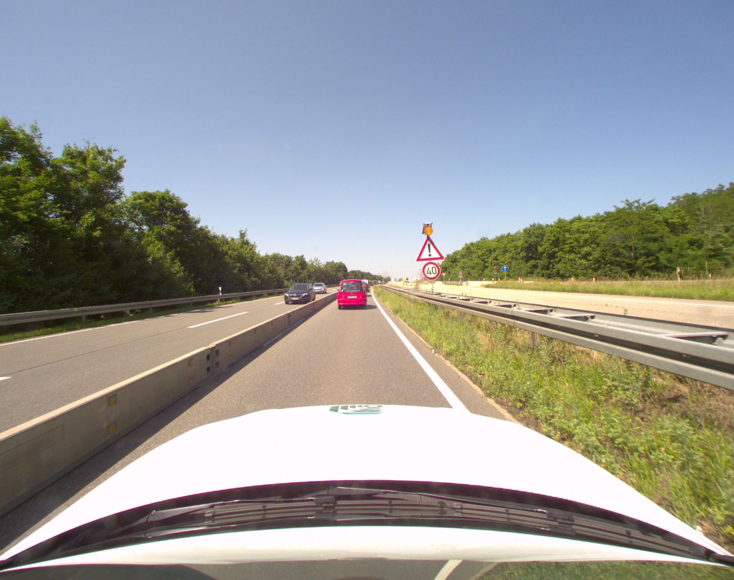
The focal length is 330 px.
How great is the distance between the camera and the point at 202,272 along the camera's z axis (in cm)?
2693

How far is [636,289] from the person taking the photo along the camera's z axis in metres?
18.3

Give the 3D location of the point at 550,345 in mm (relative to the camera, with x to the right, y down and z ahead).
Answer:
(2684, 806, 5002)

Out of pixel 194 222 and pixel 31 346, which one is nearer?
pixel 31 346

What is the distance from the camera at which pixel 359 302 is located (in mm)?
17845

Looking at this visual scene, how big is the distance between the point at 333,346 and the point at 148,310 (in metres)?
13.1

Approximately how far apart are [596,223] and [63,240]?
55.8m

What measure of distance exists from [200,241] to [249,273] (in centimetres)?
803

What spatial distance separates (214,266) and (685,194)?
58.1m

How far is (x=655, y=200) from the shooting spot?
3971cm

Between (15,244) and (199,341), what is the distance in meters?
8.34

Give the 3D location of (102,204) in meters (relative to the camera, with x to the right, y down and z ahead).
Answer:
(-13.06, -4.15, 15.41)

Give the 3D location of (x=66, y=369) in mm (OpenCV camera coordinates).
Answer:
(-5630, 1461, 5899)

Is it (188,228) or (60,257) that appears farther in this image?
(188,228)

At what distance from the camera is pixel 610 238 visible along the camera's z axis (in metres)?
42.0

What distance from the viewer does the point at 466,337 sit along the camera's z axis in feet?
21.9

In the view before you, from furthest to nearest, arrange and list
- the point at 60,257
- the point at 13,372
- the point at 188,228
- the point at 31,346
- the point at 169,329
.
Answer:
the point at 188,228 > the point at 60,257 > the point at 169,329 > the point at 31,346 > the point at 13,372

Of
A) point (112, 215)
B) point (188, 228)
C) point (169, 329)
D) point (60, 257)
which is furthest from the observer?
point (188, 228)

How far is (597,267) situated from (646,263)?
6.31 metres

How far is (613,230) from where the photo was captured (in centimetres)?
4147

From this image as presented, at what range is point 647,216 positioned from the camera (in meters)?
44.9

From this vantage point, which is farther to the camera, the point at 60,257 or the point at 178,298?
the point at 178,298

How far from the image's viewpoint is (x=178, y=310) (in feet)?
58.9
